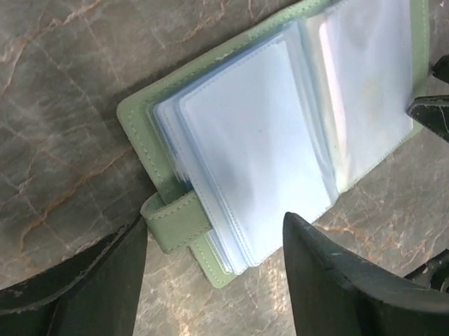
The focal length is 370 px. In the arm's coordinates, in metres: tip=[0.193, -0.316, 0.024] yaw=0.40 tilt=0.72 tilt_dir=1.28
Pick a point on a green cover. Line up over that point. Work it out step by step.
Green cover: at (172, 212)
Where the gripper would land: (208, 218)
Offset right in the image ≈ -0.014 m
Offset up in the image ≈ 0.006 m
Image right, in the arm's axes = (cos(yaw), sin(yaw)) = (cos(0.40), sin(0.40)) = (0.921, 0.389)
Image up, in the arm's axes = (-sin(yaw), cos(yaw)) = (-0.389, 0.921)
Move = offset right × image right + offset up × image up = -0.014 × (0.921, 0.389) + 0.006 × (-0.389, 0.921) = (-0.015, 0.000) m
Target = tip + move = (0.193, -0.316) + (-0.015, 0.000) = (0.178, -0.316) m
Distance to move = √((-0.015)² + 0.000²) = 0.015 m
Lined up before moving (within 0.02 m)? 0.015 < 0.02, so yes
